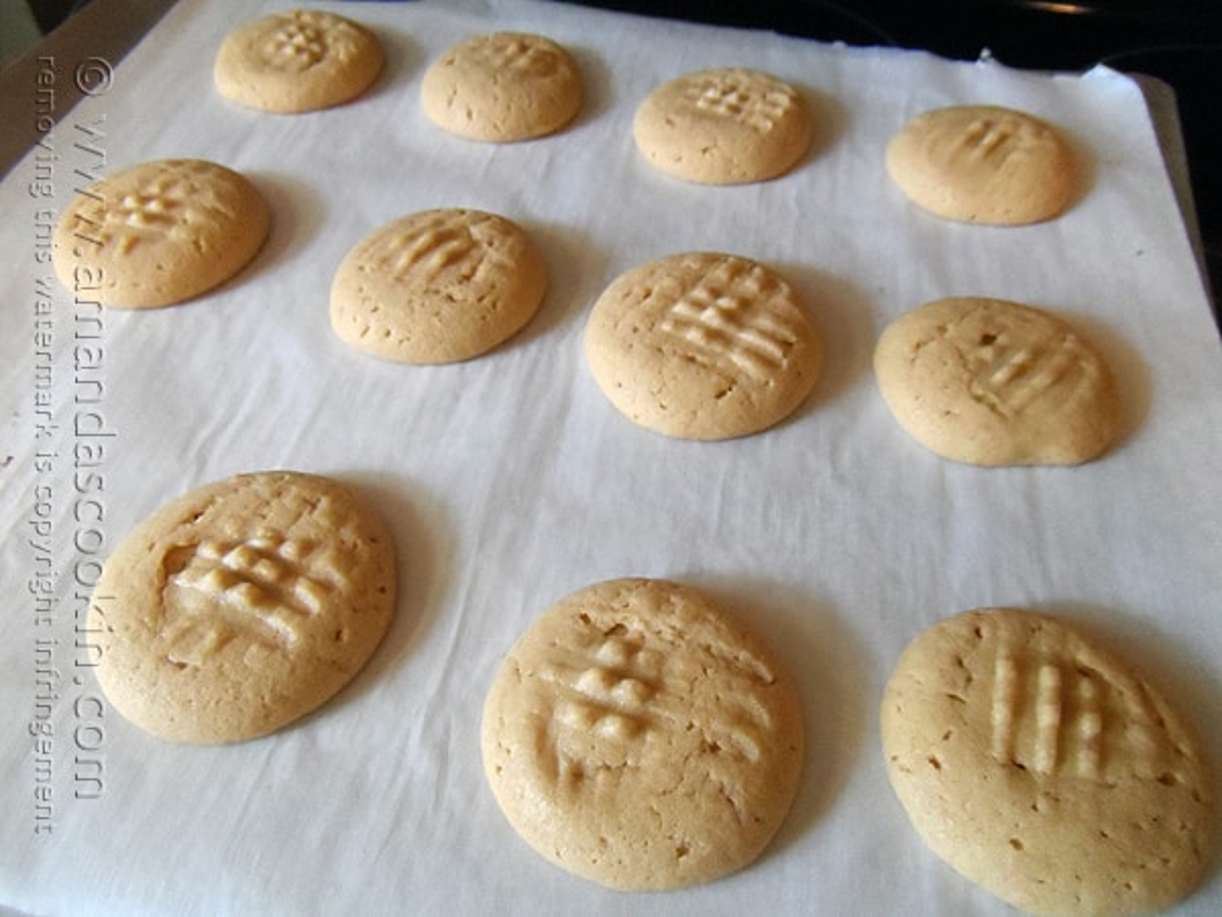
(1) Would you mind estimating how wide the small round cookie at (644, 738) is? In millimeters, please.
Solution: 62 millimeters
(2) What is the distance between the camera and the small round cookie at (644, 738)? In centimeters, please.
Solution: 24.6 centimeters
